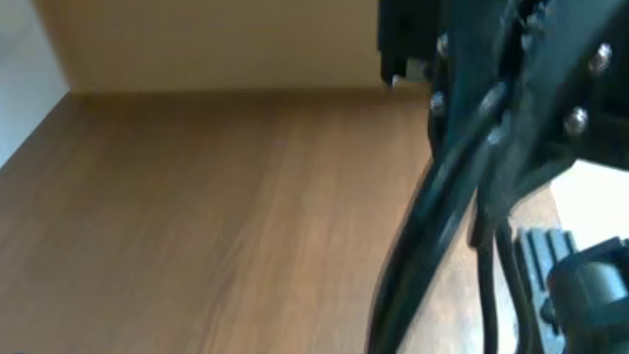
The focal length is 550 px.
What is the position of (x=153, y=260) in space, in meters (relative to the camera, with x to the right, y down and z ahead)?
(-0.196, 0.102, 0.658)

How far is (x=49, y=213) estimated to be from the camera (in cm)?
74.5

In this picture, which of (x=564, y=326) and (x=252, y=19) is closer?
(x=564, y=326)

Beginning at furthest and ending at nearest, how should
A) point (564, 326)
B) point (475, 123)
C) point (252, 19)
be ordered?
point (252, 19), point (564, 326), point (475, 123)

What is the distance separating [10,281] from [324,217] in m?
0.389

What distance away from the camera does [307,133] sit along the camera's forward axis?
842 millimetres

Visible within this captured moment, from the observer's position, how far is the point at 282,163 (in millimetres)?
789

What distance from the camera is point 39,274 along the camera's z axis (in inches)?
25.87

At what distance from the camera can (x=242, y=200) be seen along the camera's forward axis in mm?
733

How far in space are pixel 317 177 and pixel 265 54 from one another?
0.278 meters

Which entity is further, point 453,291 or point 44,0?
point 44,0

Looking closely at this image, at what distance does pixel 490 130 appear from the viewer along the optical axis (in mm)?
126

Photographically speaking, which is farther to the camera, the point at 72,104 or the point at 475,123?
the point at 72,104

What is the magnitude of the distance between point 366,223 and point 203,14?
461 mm

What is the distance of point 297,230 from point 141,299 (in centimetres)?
20.0

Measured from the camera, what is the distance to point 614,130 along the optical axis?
0.173m

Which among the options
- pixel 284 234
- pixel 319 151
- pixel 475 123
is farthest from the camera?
pixel 319 151

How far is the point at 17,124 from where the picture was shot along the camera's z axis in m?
0.881

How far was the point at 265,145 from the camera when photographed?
0.828 metres

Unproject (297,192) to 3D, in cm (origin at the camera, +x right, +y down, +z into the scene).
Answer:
(-2.3, 2.1, 73.5)

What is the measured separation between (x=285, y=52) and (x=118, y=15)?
0.289 m

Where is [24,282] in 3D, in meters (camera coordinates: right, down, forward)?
(-0.349, 0.127, 0.647)

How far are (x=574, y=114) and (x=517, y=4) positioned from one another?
34mm
